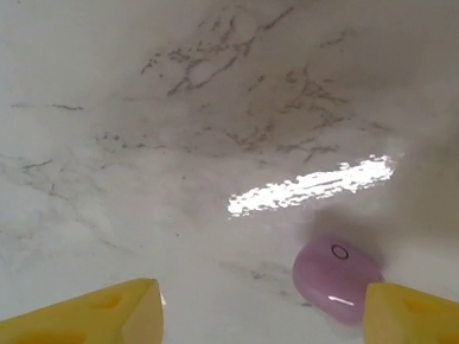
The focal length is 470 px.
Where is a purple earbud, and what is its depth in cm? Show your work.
Location: (336, 280)
Edges: (319, 307), (352, 244)
Span in pixels = √((352 - 319)² + (307 - 244)²) = 71 px
Real span ≈ 1.6 cm
Depth = focal length × real span / span in pixels = 470 × 1.6 / 71 = 10.6 cm
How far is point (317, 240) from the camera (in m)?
0.11
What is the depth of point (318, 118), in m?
0.10
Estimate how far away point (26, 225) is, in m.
0.15
